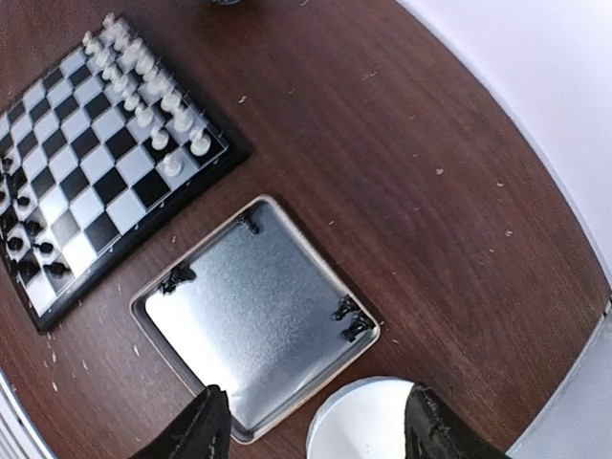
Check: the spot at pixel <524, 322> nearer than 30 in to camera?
Yes
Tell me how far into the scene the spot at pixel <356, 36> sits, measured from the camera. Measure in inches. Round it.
It's 14 in away.
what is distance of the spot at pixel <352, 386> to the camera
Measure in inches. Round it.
It's about 9 in away.
